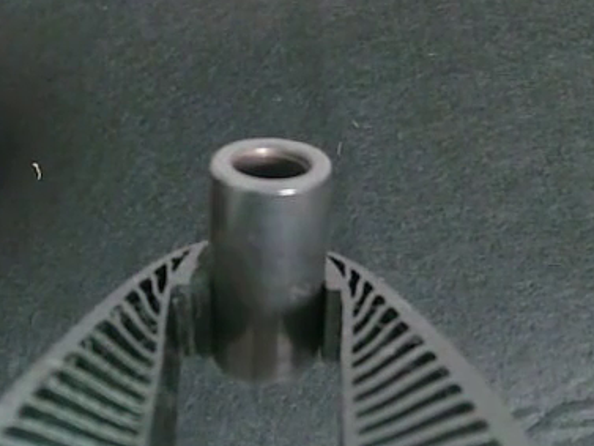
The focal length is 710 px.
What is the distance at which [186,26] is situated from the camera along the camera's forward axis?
0.961 feet

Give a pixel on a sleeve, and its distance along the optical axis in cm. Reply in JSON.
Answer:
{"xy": [271, 205], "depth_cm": 10.8}

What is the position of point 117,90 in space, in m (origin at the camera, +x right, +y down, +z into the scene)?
(-0.074, -0.055, 0.290)

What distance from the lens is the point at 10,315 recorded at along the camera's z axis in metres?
0.280

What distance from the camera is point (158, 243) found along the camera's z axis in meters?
0.282

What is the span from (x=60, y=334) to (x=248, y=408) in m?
0.077

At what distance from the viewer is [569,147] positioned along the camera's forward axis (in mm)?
283

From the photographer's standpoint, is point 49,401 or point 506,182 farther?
point 506,182

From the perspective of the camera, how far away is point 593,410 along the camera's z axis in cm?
27.1

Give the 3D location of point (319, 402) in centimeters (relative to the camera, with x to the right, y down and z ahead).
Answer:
(0.8, 6.7, 27.4)

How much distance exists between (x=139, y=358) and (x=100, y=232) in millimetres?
189

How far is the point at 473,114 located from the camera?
0.938 ft

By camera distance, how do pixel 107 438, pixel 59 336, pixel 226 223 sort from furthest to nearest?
pixel 59 336
pixel 226 223
pixel 107 438

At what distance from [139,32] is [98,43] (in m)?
0.018

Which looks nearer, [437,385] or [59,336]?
[437,385]

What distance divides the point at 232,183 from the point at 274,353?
1.25 inches

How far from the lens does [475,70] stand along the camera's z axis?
0.945ft

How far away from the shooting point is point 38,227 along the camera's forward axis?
28.4 cm
